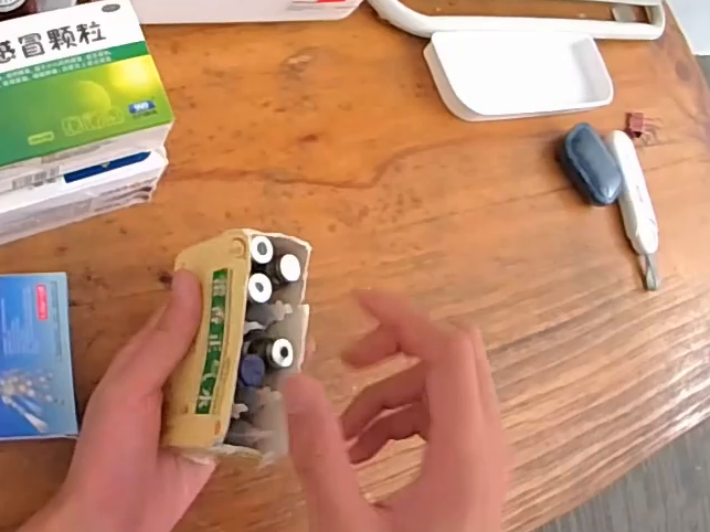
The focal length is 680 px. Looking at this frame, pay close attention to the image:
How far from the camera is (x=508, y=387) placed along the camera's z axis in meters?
0.482

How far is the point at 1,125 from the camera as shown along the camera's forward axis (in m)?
0.274

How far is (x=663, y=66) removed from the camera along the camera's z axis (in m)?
0.703

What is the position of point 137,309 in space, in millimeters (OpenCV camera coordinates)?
(-123, 26, 373)

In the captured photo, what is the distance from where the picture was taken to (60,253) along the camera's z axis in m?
0.360

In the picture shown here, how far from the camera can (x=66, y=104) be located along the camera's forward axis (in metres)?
0.291

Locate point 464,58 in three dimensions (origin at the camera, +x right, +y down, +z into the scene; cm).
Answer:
(9.0, -15.9, 51.2)

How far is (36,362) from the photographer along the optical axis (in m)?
0.320

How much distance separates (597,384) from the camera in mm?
526

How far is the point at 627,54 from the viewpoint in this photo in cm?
67.1

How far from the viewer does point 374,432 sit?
31.6cm
